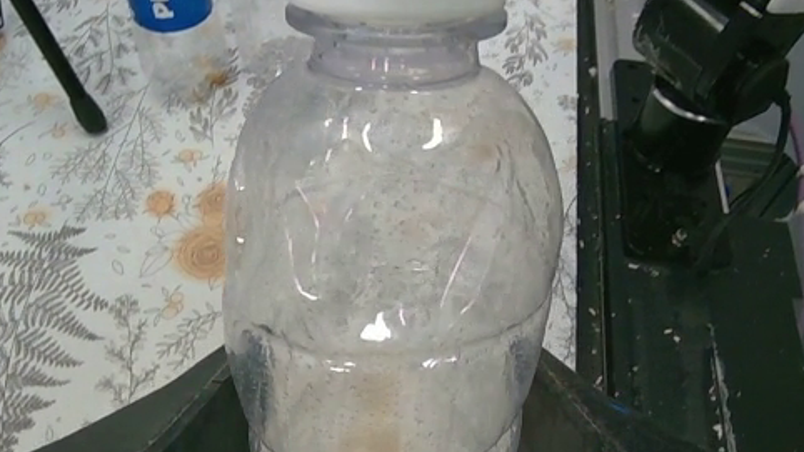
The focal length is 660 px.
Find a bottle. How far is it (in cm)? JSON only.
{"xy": [392, 215], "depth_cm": 9.2}
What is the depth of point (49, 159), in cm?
45.7
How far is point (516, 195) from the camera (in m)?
0.10
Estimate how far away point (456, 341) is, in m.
0.10
